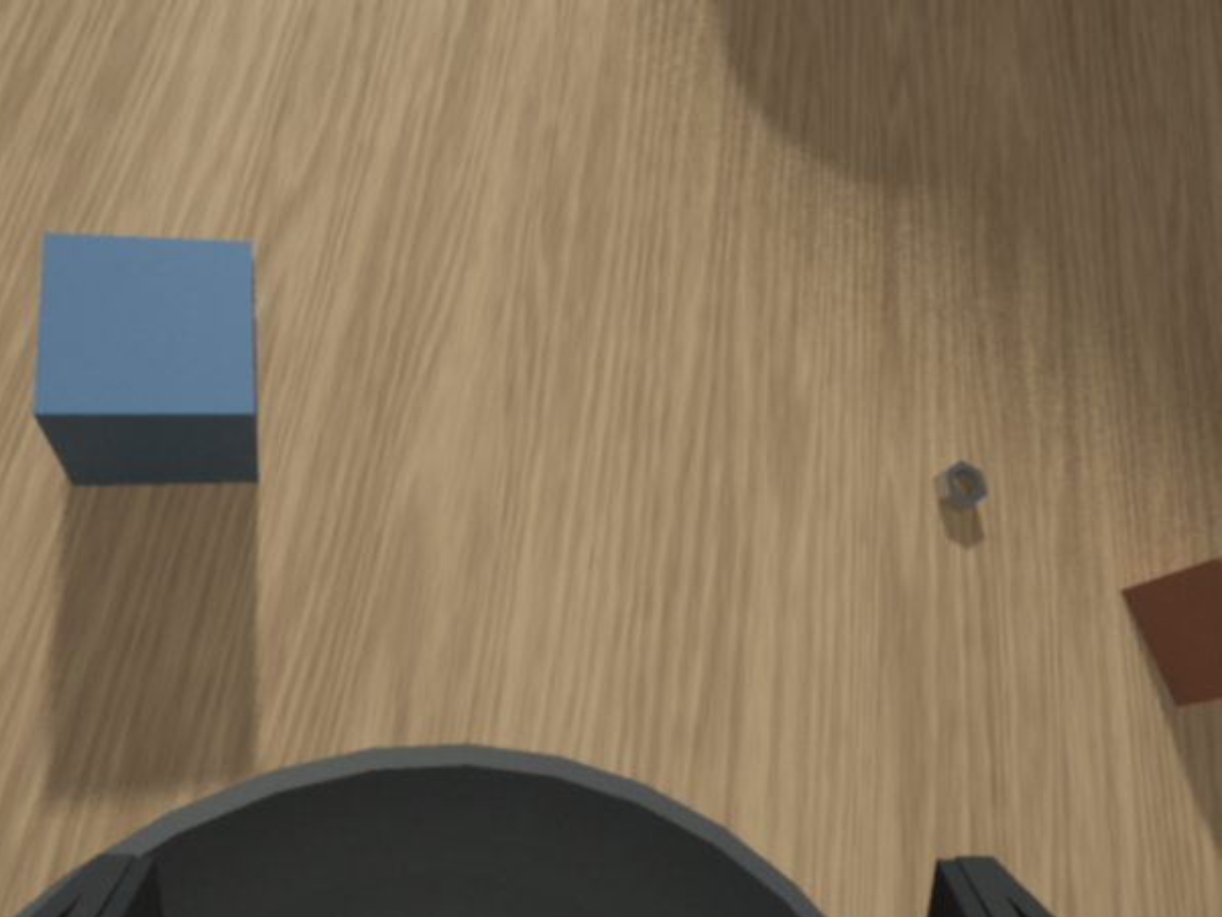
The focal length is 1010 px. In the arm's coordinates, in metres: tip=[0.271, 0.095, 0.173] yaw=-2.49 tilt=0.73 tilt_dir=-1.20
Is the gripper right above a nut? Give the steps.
Nut: at (966, 478)
Spot straight below the gripper: (418, 886)
Error right in the image ~ 0.122 m
Error up in the image ~ 0.086 m
Image right, in the arm's axes = (cos(yaw), sin(yaw)) = (cos(-2.49), sin(-2.49)) = (-0.795, -0.606)
Image up, in the arm's axes = (-sin(yaw), cos(yaw)) = (0.606, -0.795)
Move = error right * image right + error up * image up = 0.122 * (-0.795, -0.606) + 0.086 * (0.606, -0.795) = (-0.045, -0.142) m
Target = tip + move = (0.271, 0.095) + (-0.045, -0.142) = (0.226, -0.047) m
Length of the move = sqrt((-0.045)**2 + (-0.142)**2) = 0.149 m
Lined up (within 0.02 m)? 0.149 >= 0.02, so no
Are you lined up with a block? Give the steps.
Block: at (147, 358)
Spot straight below the gripper: (418, 886)
Error right in the image ~ -0.049 m
Error up in the image ~ 0.078 m
Image right, in the arm's axes = (cos(yaw), sin(yaw)) = (cos(-2.49), sin(-2.49)) = (-0.795, -0.606)
Image up, in the arm's axes = (-sin(yaw), cos(yaw)) = (0.606, -0.795)
Move = error right * image right + error up * image up = -0.049 * (-0.795, -0.606) + 0.078 * (0.606, -0.795) = (0.086, -0.032) m
Target = tip + move = (0.271, 0.095) + (0.086, -0.032) = (0.357, 0.063) m
Length of the move = sqrt(0.086**2 + (-0.032)**2) = 0.092 m
Lined up (within 0.02 m)? 0.092 >= 0.02, so no
